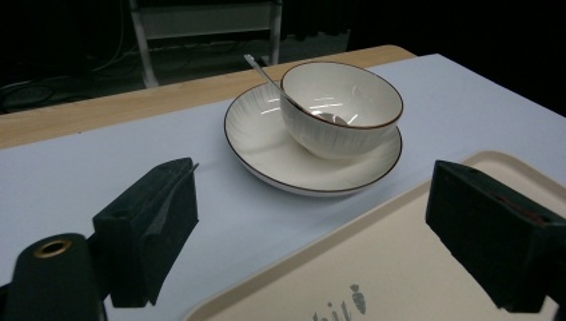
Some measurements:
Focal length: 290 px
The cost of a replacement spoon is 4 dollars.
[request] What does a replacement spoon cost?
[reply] A replacement spoon costs 4 dollars.
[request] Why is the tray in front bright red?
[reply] It isn't red; it's beige.
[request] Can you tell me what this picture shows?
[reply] A gripper's dark jaws frame a table with a beige tray and a cream bowl holding a spoon, set on a matching plate.
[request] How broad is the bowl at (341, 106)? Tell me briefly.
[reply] The bowl at (341, 106) measures 4 in across.
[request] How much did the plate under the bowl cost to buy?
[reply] I can't tell what the plate cost from a photo.
